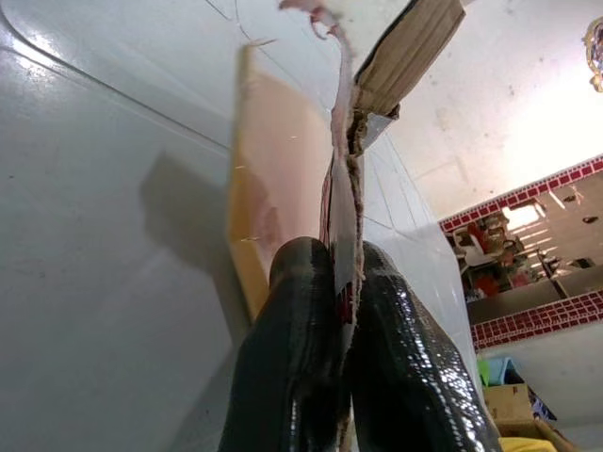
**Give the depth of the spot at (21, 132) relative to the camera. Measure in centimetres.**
8.9

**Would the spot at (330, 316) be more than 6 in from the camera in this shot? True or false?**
false

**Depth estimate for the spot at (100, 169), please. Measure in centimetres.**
10.3

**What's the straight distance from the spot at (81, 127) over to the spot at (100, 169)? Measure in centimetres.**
1.3

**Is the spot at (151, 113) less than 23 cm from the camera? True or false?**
true

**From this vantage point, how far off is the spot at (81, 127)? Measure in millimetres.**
104

